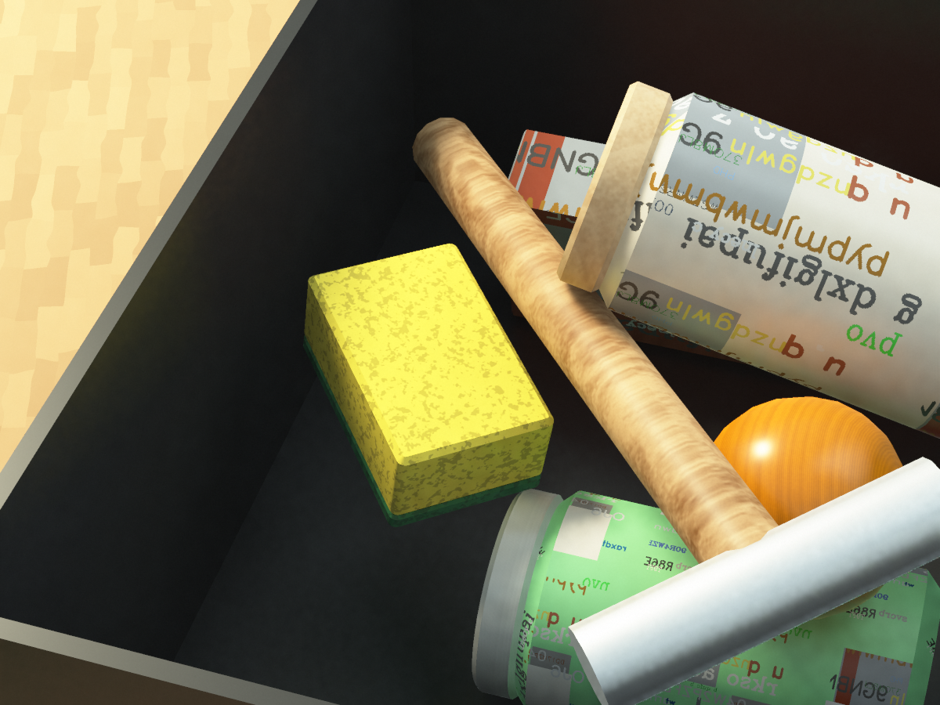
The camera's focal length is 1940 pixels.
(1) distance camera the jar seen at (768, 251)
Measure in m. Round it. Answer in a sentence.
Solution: It's 0.60 metres away.
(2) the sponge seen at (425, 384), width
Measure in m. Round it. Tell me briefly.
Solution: Close to 0.07 metres.
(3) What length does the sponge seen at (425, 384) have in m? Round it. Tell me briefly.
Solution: About 0.09 metres, I think.
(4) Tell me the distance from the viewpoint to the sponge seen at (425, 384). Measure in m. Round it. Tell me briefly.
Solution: Close to 0.64 metres.
